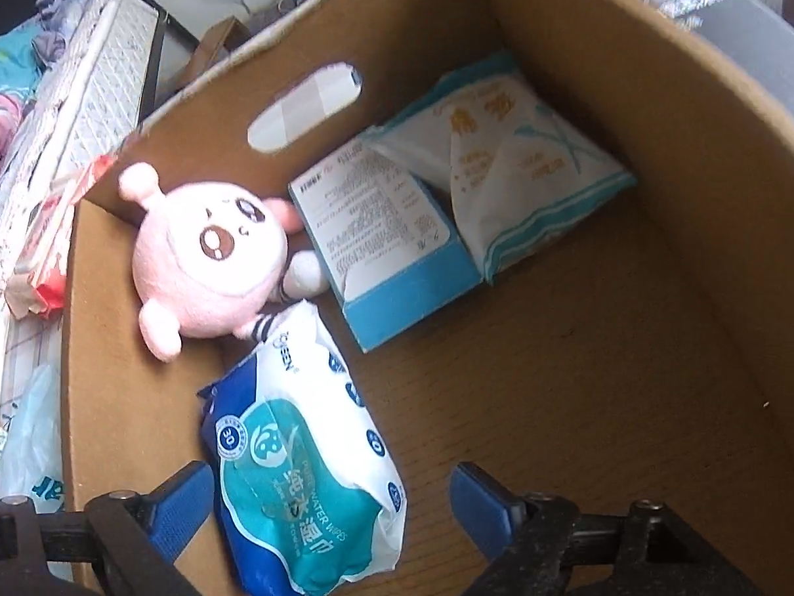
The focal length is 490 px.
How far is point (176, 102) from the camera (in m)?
0.243
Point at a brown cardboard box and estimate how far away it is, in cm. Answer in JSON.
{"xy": [619, 350], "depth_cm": 19.0}
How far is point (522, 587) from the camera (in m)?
0.060
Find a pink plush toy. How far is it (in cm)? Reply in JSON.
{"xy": [205, 264], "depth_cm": 24.5}
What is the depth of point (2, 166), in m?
0.800
